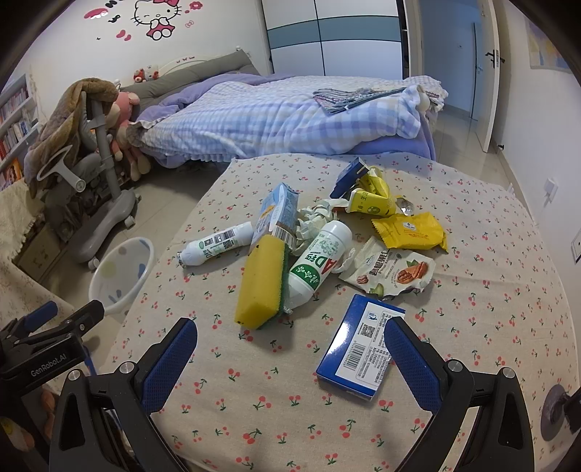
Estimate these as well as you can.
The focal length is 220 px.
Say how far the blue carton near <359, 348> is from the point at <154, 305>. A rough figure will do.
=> 27 centimeters.
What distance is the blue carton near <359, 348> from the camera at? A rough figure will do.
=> 18 centimeters.
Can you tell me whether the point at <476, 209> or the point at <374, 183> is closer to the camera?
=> The point at <374, 183>.
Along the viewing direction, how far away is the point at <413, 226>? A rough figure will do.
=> 29 centimeters.
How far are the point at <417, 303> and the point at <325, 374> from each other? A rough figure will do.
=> 14 centimeters.
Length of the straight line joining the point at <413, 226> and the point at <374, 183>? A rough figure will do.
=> 8 centimeters.
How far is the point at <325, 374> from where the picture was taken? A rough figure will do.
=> 17 centimeters.
